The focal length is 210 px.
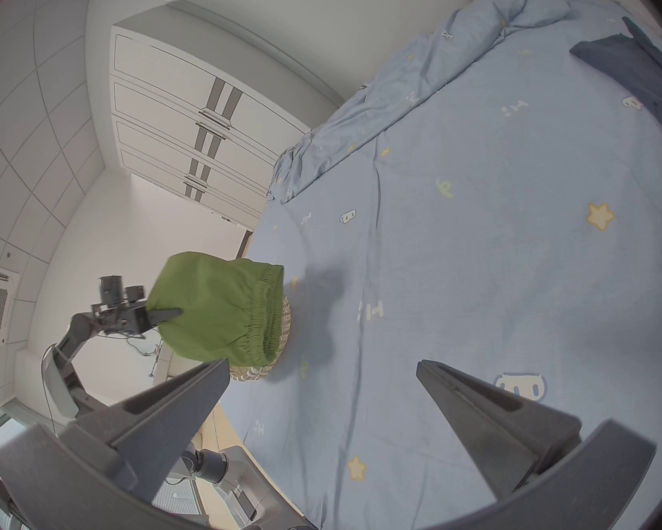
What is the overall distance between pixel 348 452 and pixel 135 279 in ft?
11.346

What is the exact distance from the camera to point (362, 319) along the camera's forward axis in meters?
0.336

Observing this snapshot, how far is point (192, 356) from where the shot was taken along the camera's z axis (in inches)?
12.37

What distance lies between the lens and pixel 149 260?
232.8 cm

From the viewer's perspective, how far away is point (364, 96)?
628 millimetres

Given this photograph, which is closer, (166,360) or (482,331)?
(482,331)

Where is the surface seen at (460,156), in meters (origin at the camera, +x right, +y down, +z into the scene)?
(0.224, -0.183, 0.296)

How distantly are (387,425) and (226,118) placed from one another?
63.39 inches

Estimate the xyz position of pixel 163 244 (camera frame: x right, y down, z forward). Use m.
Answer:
(-2.413, -0.298, 2.428)

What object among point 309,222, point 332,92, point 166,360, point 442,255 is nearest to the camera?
point 442,255

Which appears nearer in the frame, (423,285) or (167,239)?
(423,285)

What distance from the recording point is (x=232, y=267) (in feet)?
1.175

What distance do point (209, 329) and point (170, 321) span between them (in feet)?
0.277

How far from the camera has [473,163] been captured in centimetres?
27.3

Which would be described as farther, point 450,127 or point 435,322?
point 450,127

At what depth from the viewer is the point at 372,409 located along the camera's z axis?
25.1 centimetres

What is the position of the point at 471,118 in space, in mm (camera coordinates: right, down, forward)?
(272, -276, 296)

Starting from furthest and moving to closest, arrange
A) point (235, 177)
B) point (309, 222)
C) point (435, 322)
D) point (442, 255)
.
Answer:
point (235, 177)
point (309, 222)
point (442, 255)
point (435, 322)

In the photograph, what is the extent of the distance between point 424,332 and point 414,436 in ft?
0.428

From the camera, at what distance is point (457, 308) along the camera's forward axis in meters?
0.227

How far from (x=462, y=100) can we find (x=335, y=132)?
460 mm

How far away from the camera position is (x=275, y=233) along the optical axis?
2.852ft

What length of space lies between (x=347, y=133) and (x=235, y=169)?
1.268 metres
